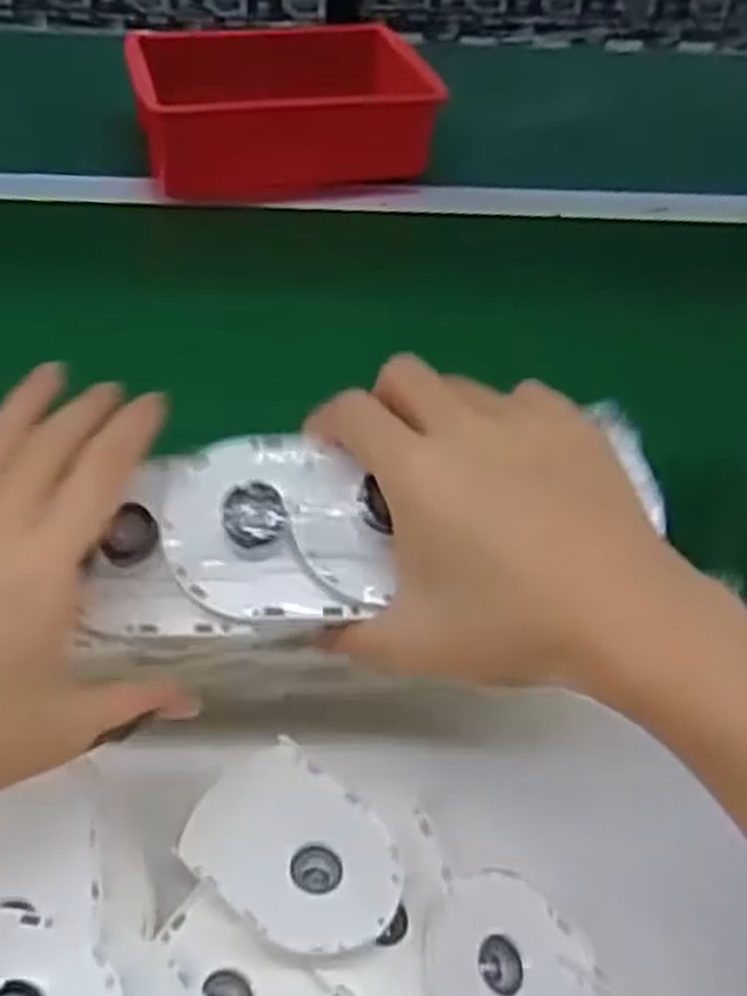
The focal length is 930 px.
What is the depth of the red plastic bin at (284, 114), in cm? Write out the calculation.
Opposite edges: (136, 112), (447, 100)
True size ≈ 26.2 cm
Size in the image = √((447 − 136)² + (112 − 100)²) = 311 px
Depth = focal length × true size ÷ size in the image = 930 × 26.2 ÷ 311 = 78.3 cm
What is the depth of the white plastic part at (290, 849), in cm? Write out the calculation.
Opposite edges: (216, 781), (384, 933)
True size ≈ 8.0 cm
Size in the image = √((384 − 216)² + (933 − 781)²) = 227 px
Depth = focal length × true size ÷ size in the image = 930 × 8.0 ÷ 227 = 32.8 cm
